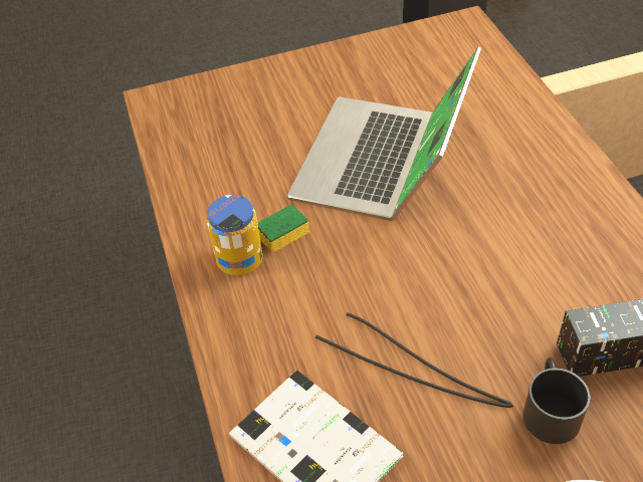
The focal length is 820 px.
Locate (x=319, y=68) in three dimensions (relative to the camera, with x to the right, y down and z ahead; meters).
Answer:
(-0.004, -0.404, 1.916)

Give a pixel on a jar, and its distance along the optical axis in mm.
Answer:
[234,234], 1421 mm

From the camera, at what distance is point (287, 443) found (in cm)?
126.4

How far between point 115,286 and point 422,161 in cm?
112.3

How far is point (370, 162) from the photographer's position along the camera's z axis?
5.491ft

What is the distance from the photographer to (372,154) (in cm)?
169.0

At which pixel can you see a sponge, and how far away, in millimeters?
[282,228], 1531 millimeters

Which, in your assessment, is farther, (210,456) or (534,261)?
(210,456)

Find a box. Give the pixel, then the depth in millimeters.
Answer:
(617, 335), 1266 millimeters

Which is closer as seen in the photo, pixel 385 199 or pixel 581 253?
pixel 581 253

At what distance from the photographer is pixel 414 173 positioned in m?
1.568

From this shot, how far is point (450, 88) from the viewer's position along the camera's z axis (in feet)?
5.504

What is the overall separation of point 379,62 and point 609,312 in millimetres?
878

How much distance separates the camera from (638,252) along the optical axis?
1493 millimetres

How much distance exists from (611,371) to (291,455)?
533 millimetres

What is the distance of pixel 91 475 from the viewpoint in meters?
1.925

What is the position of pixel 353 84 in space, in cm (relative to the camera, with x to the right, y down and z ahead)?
(7.2, -35.7, 186.8)

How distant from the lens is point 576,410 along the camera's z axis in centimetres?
128.3

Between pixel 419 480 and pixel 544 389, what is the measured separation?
248 mm
